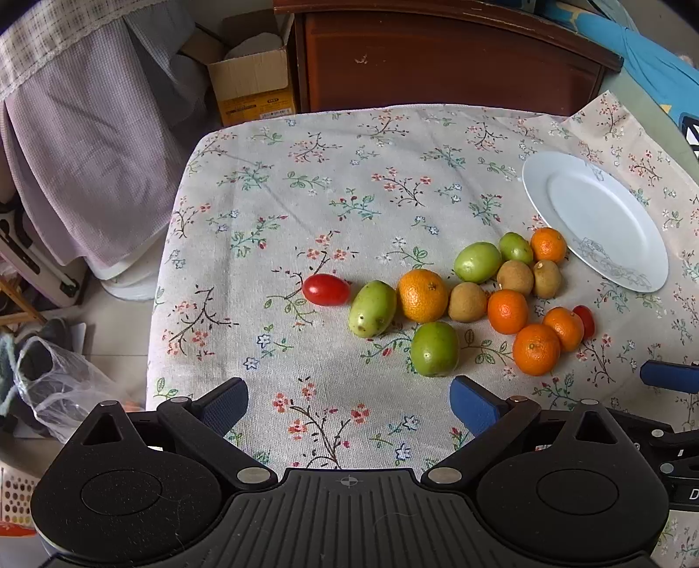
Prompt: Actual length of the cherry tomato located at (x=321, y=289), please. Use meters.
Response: 0.030 meters

